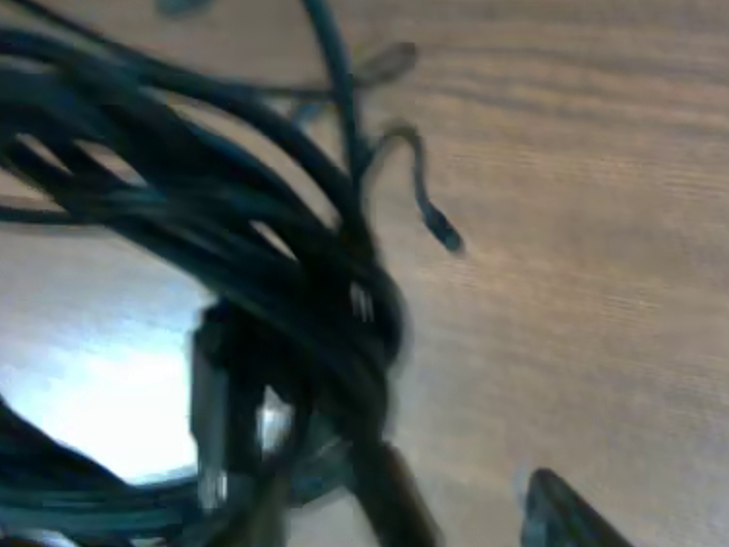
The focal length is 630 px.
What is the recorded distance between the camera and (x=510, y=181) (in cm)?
27.9

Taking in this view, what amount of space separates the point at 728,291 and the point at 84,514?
234 millimetres

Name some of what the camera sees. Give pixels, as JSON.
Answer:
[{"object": "cables", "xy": [214, 171]}]

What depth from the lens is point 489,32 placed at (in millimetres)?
277

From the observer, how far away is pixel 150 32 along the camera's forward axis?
366 mm

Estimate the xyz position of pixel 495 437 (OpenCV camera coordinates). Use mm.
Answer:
(62, 77, 292)

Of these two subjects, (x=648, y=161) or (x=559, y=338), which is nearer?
(x=648, y=161)

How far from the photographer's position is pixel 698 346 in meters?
0.248

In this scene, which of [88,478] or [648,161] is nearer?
[88,478]

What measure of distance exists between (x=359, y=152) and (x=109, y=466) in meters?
0.261

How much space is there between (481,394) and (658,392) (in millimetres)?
78

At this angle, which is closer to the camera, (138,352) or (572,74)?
(572,74)

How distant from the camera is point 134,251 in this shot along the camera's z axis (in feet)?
1.263

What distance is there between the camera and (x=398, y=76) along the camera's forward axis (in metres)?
0.299

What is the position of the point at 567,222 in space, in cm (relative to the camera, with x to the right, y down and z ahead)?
(8.9, -2.2, 26.9)

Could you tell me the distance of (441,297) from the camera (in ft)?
0.978

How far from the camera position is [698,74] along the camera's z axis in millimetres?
240

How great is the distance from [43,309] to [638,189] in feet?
1.215
